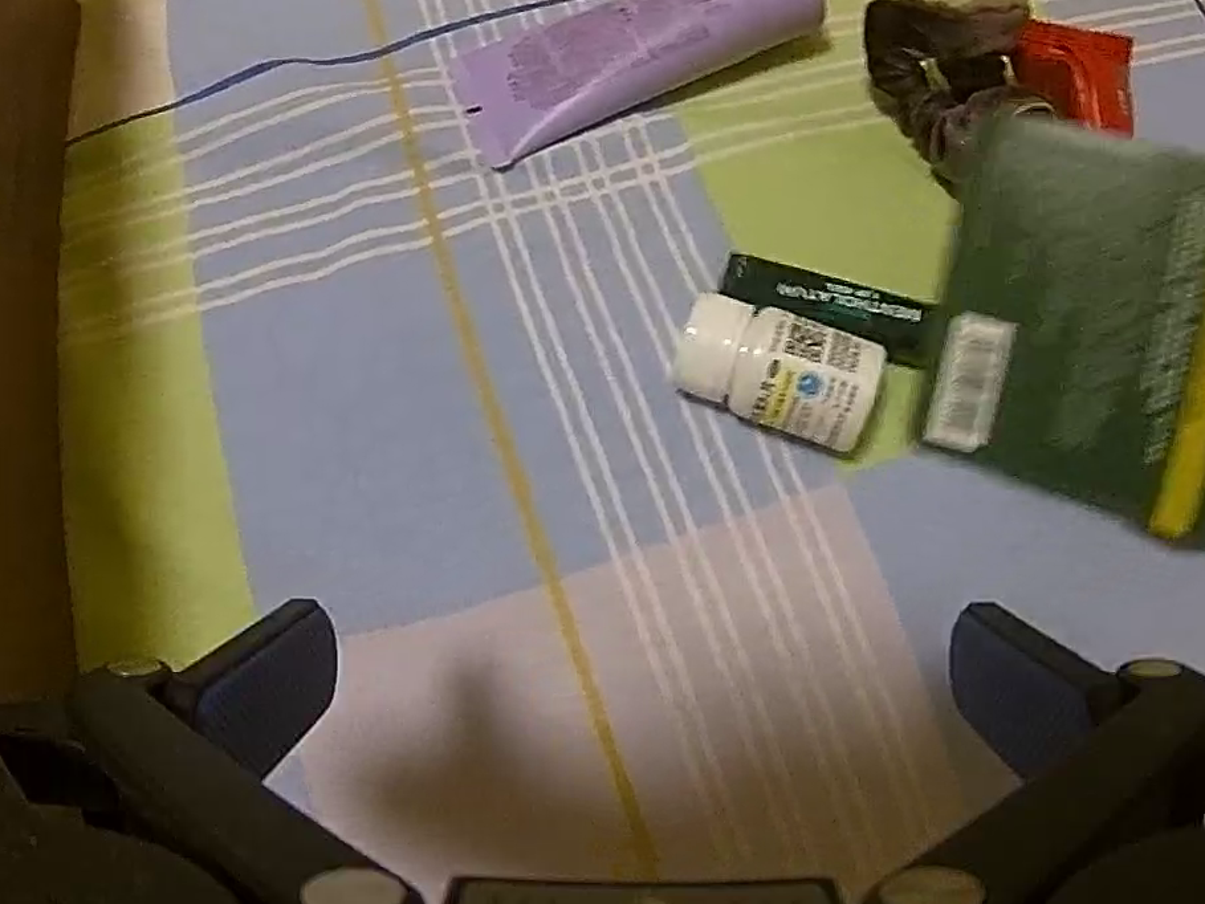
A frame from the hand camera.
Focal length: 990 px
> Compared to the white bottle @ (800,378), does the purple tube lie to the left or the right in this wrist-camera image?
left
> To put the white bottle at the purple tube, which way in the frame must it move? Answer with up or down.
up
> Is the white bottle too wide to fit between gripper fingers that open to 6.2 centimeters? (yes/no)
No
